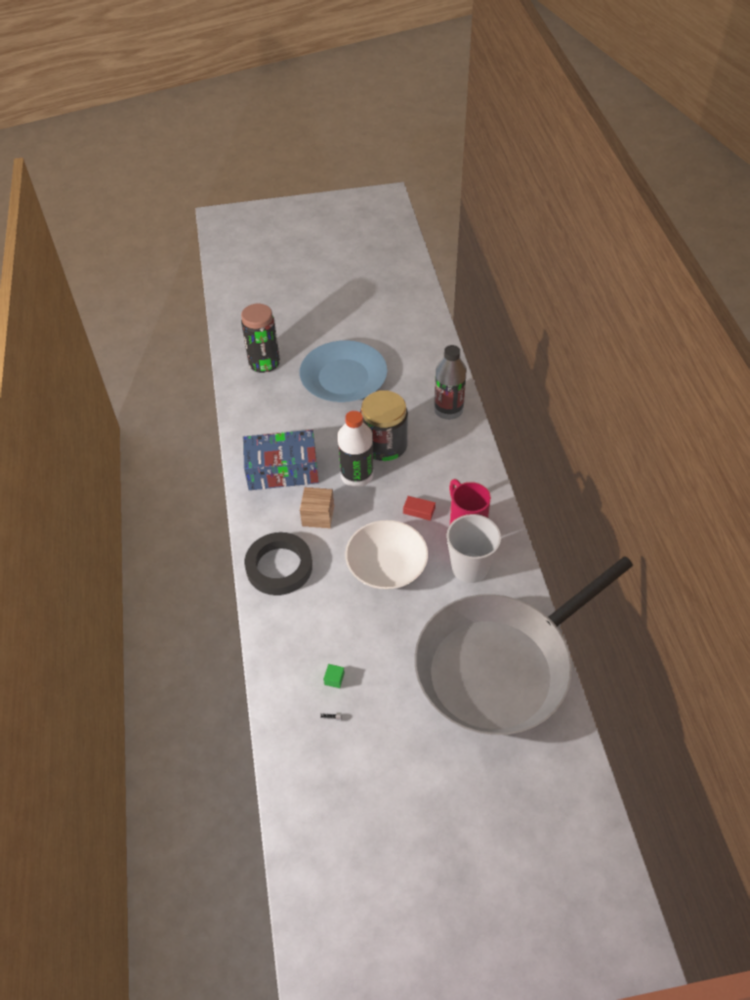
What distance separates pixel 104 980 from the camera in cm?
165.7

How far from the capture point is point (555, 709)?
4.406ft

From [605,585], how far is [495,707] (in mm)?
267

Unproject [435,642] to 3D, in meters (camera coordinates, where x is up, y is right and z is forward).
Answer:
(-0.226, 0.096, 1.450)

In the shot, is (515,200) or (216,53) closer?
(515,200)

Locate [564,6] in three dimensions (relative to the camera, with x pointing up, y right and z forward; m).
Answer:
(2.294, 0.883, 4.228)

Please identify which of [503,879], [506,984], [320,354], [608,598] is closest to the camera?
[506,984]

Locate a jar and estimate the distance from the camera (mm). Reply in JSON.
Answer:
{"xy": [260, 338], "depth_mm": 1768}

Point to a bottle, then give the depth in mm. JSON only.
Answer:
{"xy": [355, 450], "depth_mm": 1584}

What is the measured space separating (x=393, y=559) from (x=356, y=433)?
22.6cm

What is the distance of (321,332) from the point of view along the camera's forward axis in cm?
192.1

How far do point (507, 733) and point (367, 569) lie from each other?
0.377 m

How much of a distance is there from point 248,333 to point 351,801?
907 millimetres

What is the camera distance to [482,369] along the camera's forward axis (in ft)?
7.824

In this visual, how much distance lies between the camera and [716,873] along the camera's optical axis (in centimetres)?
139.4

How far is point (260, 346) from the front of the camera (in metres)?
1.784

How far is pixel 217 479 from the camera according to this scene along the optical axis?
2.615 metres

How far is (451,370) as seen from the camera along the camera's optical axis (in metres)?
1.669

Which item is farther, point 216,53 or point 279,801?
point 216,53
